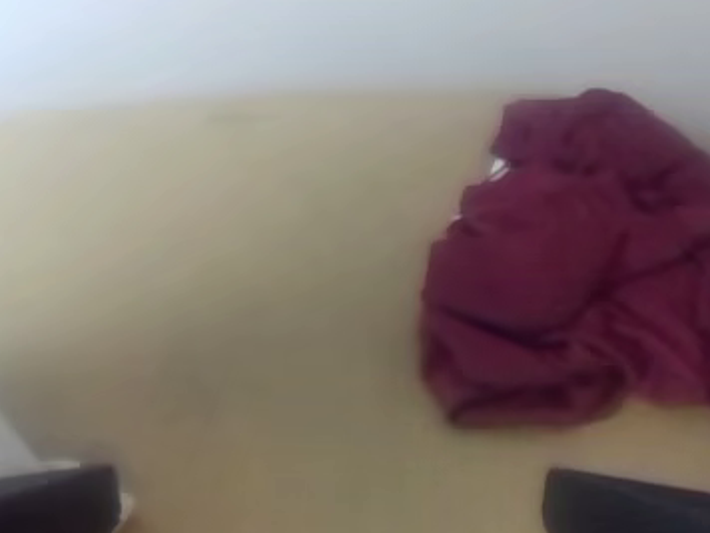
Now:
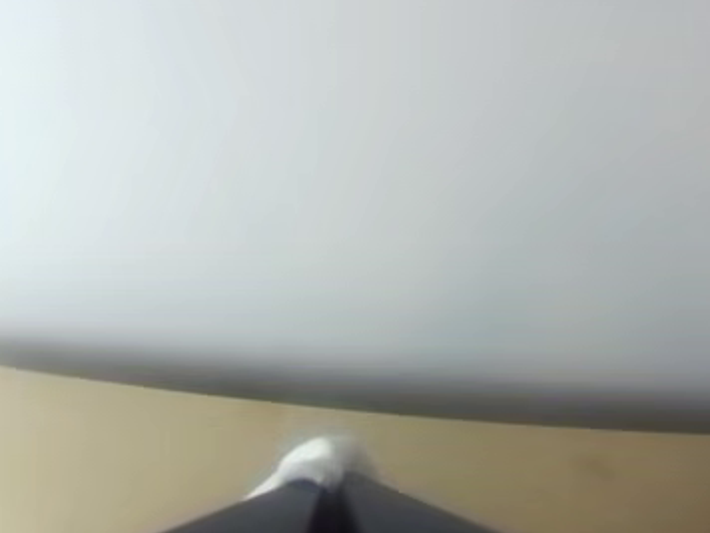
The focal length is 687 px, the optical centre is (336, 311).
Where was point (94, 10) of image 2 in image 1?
out of view
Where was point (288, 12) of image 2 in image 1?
out of view
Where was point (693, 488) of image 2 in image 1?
[345, 122]
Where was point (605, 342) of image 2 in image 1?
[249, 47]
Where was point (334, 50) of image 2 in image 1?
out of view
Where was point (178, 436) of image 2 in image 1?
out of view
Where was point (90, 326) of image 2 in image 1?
out of view
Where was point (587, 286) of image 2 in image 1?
out of view
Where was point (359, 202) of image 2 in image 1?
out of view
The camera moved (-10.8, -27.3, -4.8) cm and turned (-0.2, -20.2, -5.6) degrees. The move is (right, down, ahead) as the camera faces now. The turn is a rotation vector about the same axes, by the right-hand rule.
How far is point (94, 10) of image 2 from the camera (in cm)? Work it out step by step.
In image 1: out of view, so can't triangulate
Estimated depth ≈ 54.8 cm
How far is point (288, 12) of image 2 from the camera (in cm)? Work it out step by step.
In image 1: out of view, so can't triangulate
Estimated depth ≈ 50.5 cm
